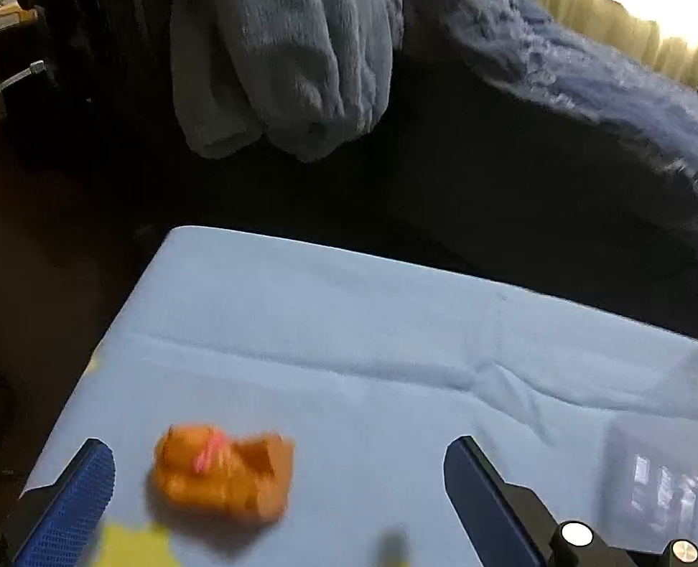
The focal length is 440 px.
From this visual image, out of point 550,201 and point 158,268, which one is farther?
point 550,201

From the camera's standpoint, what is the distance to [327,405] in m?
0.155

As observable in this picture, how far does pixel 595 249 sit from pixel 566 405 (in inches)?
17.15

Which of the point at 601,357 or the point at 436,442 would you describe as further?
the point at 601,357

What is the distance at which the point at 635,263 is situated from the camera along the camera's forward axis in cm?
48.8

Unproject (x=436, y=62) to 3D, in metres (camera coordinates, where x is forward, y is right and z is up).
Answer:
(0.573, 0.137, 0.317)

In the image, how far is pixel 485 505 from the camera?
3.52 inches

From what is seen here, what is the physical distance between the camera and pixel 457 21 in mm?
530

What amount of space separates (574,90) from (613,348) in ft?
1.443

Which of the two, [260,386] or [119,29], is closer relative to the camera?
[260,386]

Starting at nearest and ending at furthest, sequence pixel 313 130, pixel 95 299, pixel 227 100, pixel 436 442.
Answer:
pixel 436 442, pixel 227 100, pixel 313 130, pixel 95 299

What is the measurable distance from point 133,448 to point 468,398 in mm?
127

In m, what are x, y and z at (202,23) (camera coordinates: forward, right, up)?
(0.357, -0.129, 0.257)

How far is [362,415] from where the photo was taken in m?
0.154

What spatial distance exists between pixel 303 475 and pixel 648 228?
0.532m

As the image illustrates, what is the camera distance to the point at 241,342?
6.62 inches

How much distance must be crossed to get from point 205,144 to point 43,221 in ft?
2.999

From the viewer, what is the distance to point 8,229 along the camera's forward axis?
0.973 metres

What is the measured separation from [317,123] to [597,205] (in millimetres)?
366

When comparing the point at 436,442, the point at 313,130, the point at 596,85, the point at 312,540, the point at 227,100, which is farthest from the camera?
the point at 596,85

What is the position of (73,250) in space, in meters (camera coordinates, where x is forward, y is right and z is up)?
(0.949, -0.683, 0.097)

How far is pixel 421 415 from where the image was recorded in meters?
0.158

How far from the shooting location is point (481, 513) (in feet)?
0.297
